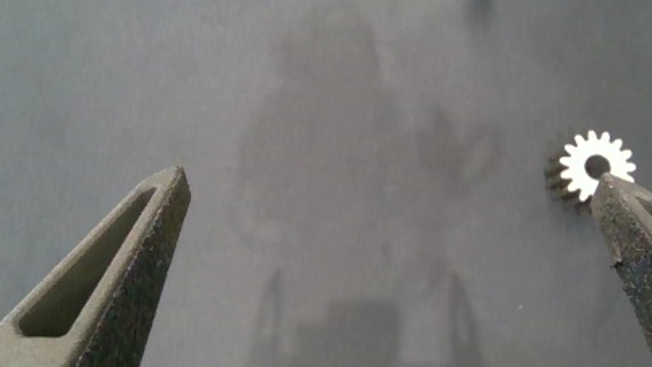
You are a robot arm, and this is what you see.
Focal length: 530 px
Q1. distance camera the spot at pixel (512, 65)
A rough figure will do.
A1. 33 centimetres

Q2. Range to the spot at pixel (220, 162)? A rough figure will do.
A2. 32 centimetres

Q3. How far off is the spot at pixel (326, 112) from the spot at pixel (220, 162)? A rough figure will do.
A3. 7 centimetres

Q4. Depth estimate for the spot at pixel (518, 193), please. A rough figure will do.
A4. 31 centimetres

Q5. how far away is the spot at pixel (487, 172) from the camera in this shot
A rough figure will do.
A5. 31 centimetres

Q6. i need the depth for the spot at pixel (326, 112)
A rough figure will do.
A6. 33 centimetres

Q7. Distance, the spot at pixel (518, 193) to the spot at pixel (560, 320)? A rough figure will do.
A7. 8 centimetres

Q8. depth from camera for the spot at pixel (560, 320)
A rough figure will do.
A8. 29 centimetres

